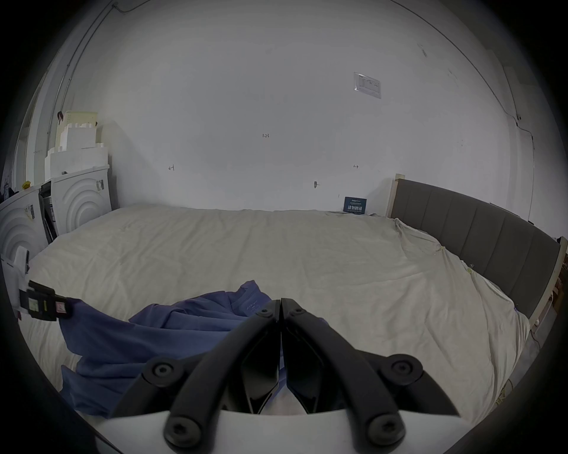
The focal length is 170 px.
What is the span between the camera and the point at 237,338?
6.1cm

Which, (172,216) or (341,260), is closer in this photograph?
(341,260)

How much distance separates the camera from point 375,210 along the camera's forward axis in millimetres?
1157

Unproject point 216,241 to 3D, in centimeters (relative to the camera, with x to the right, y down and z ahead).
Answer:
(-24.2, 5.0, 56.7)

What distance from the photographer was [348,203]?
1.124 meters

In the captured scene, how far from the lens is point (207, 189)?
1.016m

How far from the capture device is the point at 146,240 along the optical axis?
0.497 m

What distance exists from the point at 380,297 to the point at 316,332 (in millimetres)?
385

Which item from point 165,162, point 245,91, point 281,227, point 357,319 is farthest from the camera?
point 165,162

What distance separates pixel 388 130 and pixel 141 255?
1.547 m

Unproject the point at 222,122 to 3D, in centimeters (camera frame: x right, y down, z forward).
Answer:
(-38.9, -65.5, 87.3)

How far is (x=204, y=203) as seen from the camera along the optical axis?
1.046 metres

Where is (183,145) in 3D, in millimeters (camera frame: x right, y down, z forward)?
(-667, -539, 898)

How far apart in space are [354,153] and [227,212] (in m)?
0.895

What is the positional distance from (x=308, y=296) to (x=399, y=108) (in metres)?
1.436

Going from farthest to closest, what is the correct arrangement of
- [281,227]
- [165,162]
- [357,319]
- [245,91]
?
[165,162], [245,91], [281,227], [357,319]

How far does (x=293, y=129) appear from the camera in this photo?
0.927 m

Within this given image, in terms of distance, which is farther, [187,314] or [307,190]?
[307,190]

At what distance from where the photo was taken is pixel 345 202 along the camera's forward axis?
3.669ft

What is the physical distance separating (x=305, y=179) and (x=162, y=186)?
3.292 ft

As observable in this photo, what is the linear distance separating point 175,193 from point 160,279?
881mm

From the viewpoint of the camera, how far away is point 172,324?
0.202 meters

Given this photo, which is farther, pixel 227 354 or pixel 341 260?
pixel 341 260
